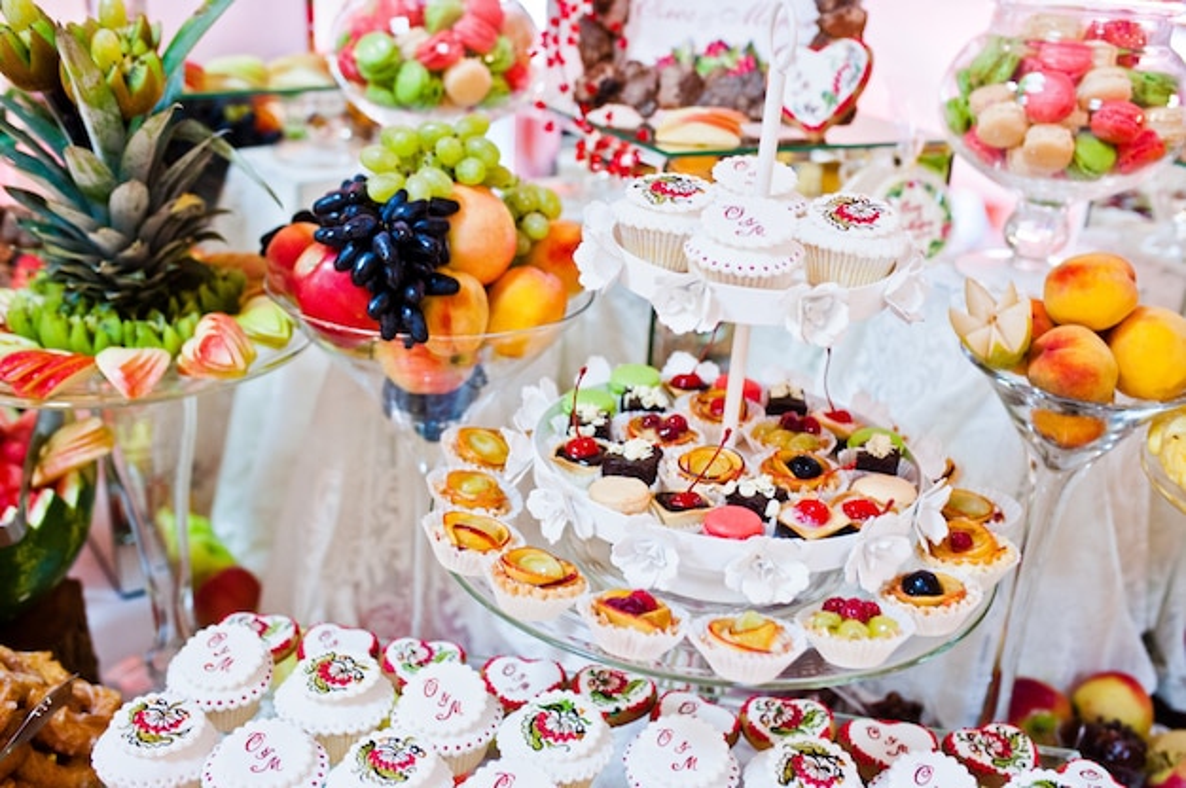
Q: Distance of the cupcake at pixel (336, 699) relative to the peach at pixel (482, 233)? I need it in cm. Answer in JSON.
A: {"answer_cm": 31.4}
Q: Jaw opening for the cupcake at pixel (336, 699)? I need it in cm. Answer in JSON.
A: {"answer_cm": 6.5}
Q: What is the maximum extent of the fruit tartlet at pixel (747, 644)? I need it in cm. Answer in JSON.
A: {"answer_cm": 6.2}
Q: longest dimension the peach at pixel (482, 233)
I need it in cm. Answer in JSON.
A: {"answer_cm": 6.4}
